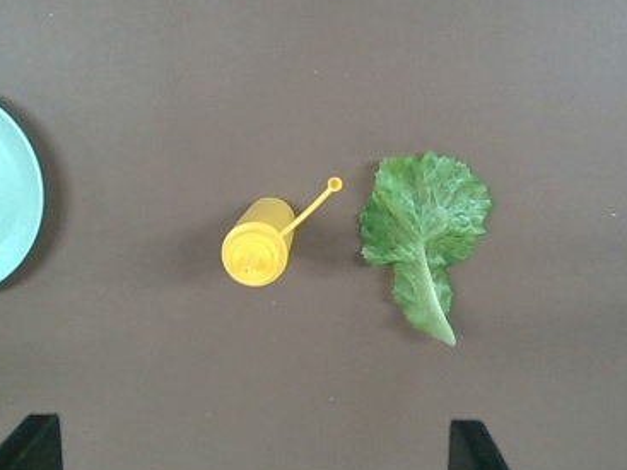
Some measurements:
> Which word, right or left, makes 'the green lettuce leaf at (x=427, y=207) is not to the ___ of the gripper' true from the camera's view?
left
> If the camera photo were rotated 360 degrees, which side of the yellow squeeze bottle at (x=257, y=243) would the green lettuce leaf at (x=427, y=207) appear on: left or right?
right
